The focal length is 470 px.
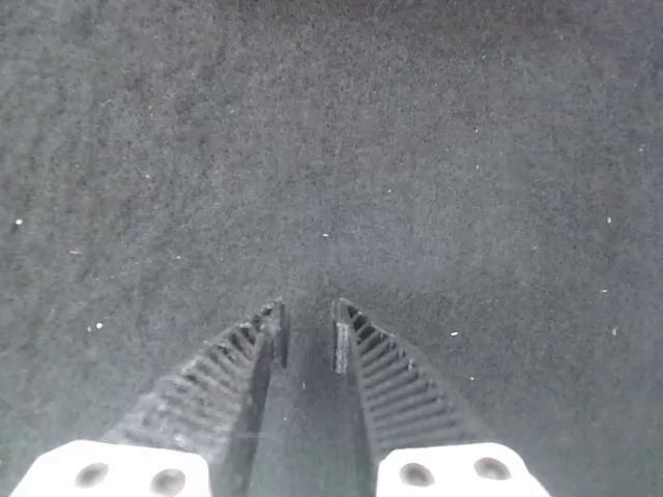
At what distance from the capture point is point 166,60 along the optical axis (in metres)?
0.162

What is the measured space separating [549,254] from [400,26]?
0.094 meters

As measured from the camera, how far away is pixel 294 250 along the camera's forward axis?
0.159 meters

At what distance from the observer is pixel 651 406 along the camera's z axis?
0.527 feet

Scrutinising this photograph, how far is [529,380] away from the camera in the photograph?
160 millimetres

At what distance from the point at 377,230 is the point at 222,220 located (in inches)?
2.08

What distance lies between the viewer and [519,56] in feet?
0.541

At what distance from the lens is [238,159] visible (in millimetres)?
160

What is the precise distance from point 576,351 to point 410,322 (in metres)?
0.057

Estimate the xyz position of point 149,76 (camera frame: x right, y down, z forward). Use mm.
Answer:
(-60, -58, 161)

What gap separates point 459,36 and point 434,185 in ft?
0.175

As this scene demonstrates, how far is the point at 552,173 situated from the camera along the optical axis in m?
0.163

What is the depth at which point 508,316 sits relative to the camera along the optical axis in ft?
0.528

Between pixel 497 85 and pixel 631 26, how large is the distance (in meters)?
0.054

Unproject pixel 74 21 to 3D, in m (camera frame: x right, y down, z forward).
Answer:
(-0.087, -0.077, 0.162)

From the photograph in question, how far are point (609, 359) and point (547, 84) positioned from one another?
0.097 metres

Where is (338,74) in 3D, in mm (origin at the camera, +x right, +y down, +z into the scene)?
(4, -59, 163)

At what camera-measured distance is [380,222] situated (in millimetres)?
161
